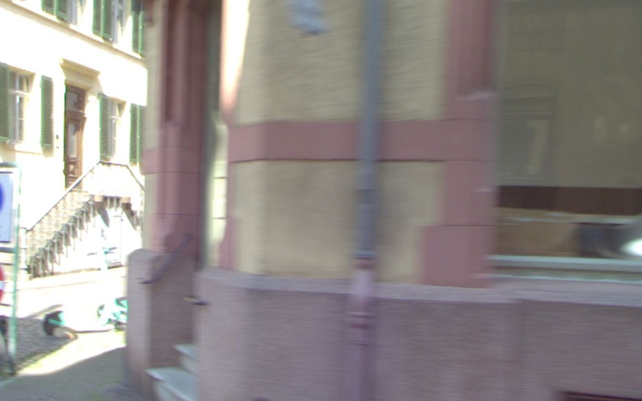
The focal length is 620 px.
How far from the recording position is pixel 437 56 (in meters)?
3.44

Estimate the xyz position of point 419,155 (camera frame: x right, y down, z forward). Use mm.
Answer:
(496, -220, 3389)

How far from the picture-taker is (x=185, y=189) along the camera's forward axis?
4.92 m

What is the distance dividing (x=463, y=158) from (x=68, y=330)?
251 inches

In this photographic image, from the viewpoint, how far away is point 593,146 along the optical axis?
7.79 m

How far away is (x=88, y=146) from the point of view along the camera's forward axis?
1753 cm

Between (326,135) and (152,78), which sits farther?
(152,78)

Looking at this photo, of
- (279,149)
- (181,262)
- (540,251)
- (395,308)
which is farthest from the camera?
(181,262)

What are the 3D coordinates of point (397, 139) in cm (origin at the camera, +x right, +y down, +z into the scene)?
(39, -30, 340)

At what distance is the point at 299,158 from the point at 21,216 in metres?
4.06

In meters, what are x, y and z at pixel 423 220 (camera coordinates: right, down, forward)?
(0.52, 0.11, 3.40)

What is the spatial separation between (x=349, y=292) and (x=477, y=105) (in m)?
1.13

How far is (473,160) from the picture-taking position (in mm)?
3359

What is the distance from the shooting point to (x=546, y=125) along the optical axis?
25.8 feet

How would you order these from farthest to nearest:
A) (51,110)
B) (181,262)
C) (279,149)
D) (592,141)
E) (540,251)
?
(51,110) > (592,141) > (181,262) > (540,251) > (279,149)

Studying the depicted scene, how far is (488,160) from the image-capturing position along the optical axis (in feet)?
11.1

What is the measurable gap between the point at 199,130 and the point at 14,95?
1253cm

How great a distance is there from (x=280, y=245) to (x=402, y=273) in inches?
26.4

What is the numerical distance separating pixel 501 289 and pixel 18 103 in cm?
1460

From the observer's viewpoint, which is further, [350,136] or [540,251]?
[540,251]

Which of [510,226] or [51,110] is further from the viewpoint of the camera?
[51,110]

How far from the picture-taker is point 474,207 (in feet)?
11.0

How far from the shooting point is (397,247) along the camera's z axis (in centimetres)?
341
